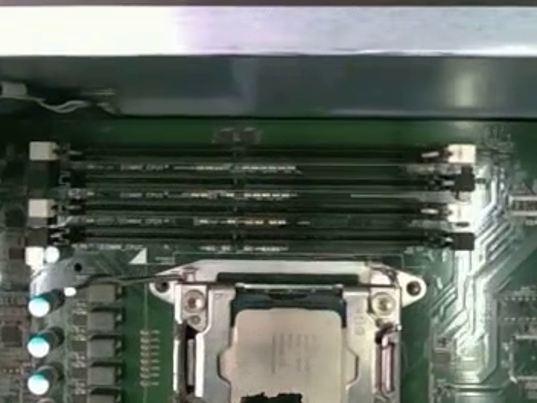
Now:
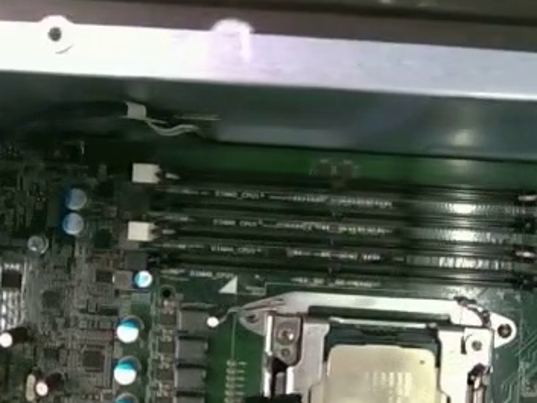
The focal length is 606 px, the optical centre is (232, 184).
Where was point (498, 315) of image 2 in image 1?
[405, 273]
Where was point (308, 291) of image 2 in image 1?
[216, 258]
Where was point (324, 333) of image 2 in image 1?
[230, 299]
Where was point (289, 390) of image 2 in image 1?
[199, 355]
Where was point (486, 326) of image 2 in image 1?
[393, 284]
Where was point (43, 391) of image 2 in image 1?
out of view
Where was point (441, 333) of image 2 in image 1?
[347, 294]
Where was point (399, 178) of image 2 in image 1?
[301, 142]
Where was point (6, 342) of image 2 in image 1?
out of view
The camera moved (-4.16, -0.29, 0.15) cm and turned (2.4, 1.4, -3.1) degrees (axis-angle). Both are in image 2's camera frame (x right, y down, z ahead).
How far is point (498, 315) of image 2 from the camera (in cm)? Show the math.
Match in image 1: (405, 273)
Lens distortion: small
With the camera's turn undone = (405, 273) rotated by (-2.4, -1.4, 3.1) degrees = (385, 307)
Disparity in x = 385 - 498 = -113 px
Pixels from centre = 385 - 232 = 153 px
Depth = (focal length · move right - pixels from centre · move ahead) / disparity = (606 · (-4.16) - 153 · 0.15) / (-113) = (-2520.96 - 22.95) / (-113) = -2543.91 / (-113) = 22.5 cm
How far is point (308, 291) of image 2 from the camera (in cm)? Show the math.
Match in image 1: (216, 258)
Lens distortion: small
With the camera's turn undone = (216, 258) rotated by (-2.4, -1.4, 3.1) degrees = (196, 283)
Disparity in x = 196 - 308 = -112 px
Pixels from centre = 196 - 232 = -36 px
Depth = (focal length · move right - pixels from centre · move ahead) / disparity = (606 · (-4.16) - (-36) · 0.15) / (-112) = (-2520.96 - (-5.4)) / (-112) = -2515.56 / (-112) = 22.5 cm
